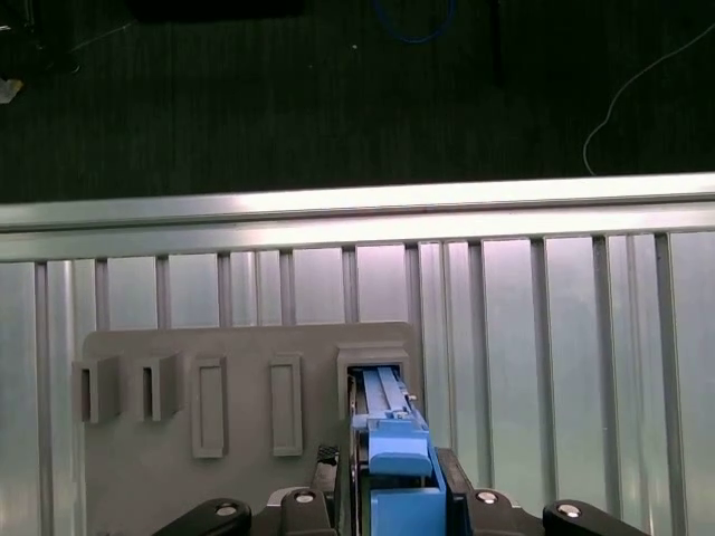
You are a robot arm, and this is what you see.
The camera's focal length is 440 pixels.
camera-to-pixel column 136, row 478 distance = 27.0 centimeters.
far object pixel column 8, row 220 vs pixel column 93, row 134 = Pixel column 93, row 134.
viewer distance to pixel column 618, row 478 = 27.5 centimeters.
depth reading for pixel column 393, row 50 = 111.6 centimeters.
